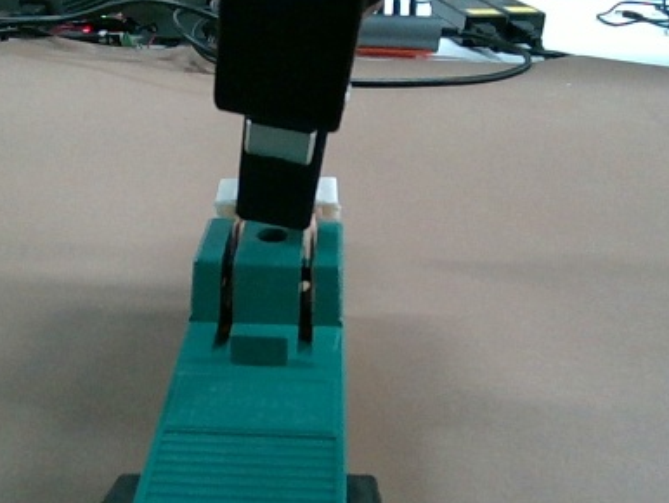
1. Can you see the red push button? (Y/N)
N.
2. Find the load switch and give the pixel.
x=243, y=457
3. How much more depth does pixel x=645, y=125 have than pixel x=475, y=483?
Roughly 0.278 m.
